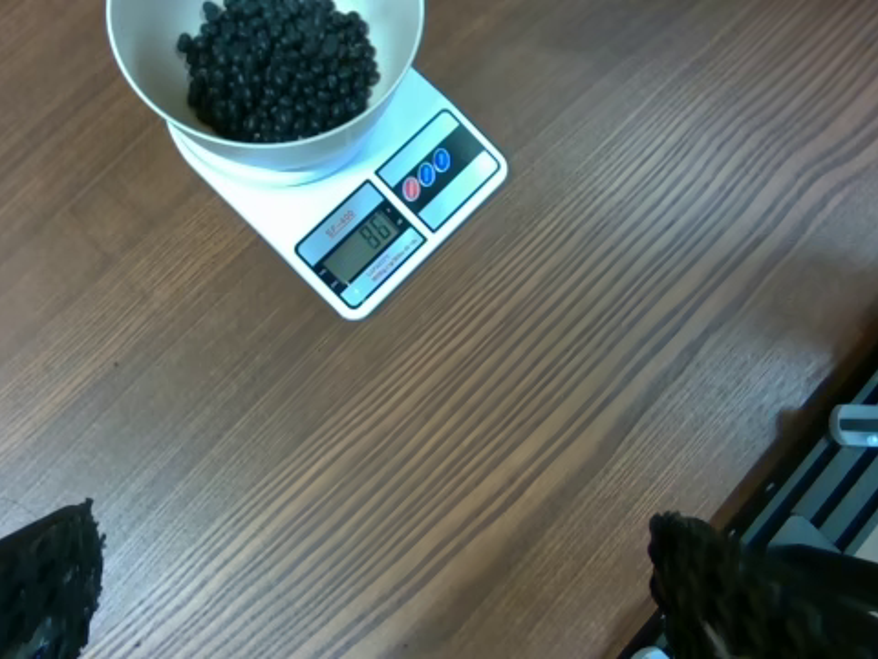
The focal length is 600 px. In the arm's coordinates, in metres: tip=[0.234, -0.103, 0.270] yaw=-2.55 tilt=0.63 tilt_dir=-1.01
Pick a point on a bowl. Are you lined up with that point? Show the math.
Bowl: at (288, 156)
Going straight down, the gripper lands at: (378, 463)
Offset right in the picture ≈ -0.050 m
Offset up in the picture ≈ 0.162 m
Picture right, in the arm's axes = (cos(yaw), sin(yaw)) = (cos(-2.55), sin(-2.55)) = (-0.830, -0.558)
Picture up, in the arm's axes = (-sin(yaw), cos(yaw)) = (0.558, -0.830)
Move = offset right × picture right + offset up × picture up = -0.050 × (-0.830, -0.558) + 0.162 × (0.558, -0.830) = (0.132, -0.107) m
Target = tip + move = (0.234, -0.103) + (0.132, -0.107) = (0.366, -0.210) m
Distance to move = √(0.132² + (-0.107)²) = 0.170 m
Lined up (within 0.02 m)? 0.170 ≥ 0.02, so no
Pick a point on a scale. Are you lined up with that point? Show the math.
Scale: at (357, 222)
Going straight down, the gripper lands at: (378, 463)
Offset right in the picture ≈ -0.015 m
Offset up in the picture ≈ 0.150 m
Picture right, in the arm's axes = (cos(yaw), sin(yaw)) = (cos(-2.55), sin(-2.55)) = (-0.830, -0.558)
Picture up, in the arm's axes = (-sin(yaw), cos(yaw)) = (0.558, -0.830)
Move = offset right × picture right + offset up × picture up = -0.015 × (-0.830, -0.558) + 0.150 × (0.558, -0.830) = (0.096, -0.116) m
Target = tip + move = (0.234, -0.103) + (0.096, -0.116) = (0.330, -0.219) m
Distance to move = √(0.096² + (-0.116)²) = 0.151 m
Lined up (within 0.02 m)? 0.151 ≥ 0.02, so no
